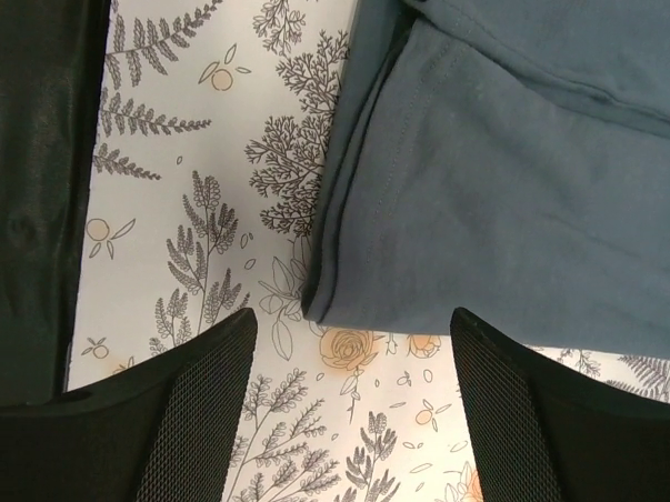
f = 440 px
Are my finger tips less than 0.06 meters off from the floral-print cloth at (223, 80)?
No
